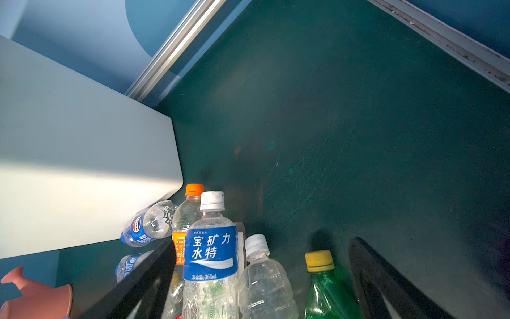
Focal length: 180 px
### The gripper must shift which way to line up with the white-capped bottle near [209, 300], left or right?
Left

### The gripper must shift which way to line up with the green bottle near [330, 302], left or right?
Right

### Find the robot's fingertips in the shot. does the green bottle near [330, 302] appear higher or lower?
Lower

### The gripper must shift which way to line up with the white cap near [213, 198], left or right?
Left

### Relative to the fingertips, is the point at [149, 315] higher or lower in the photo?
Lower

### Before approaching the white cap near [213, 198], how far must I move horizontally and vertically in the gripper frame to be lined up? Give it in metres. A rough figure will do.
Left 0.05 metres, down 0.07 metres

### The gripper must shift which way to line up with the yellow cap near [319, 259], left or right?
Right

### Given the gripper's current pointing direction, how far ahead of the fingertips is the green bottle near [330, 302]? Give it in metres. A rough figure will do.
0.03 metres

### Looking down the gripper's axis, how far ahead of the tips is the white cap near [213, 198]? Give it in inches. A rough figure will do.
5 inches

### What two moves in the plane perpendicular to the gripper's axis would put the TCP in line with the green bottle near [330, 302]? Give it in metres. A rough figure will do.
Right 0.08 metres, down 0.13 metres

